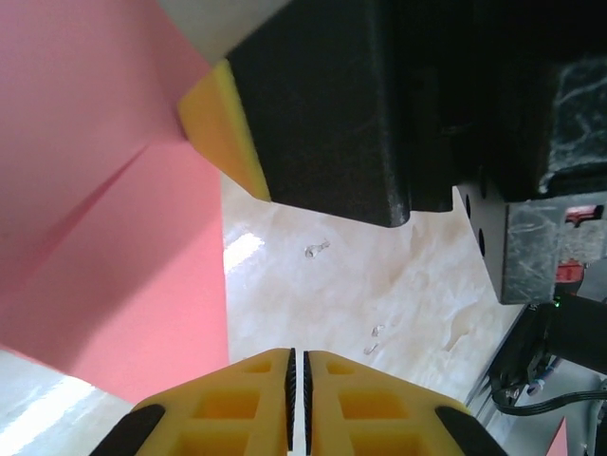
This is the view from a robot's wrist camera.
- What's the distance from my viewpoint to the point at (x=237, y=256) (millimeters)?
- Approximately 140 mm.
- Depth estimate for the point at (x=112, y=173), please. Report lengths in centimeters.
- Looks like 10.8 cm.
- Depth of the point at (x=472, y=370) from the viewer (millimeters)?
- Depth: 300 mm.
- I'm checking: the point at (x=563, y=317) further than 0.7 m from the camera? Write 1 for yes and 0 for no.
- 0
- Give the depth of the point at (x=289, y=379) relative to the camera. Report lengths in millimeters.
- 78 mm, roughly.
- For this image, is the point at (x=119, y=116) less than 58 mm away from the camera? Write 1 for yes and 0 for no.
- 0
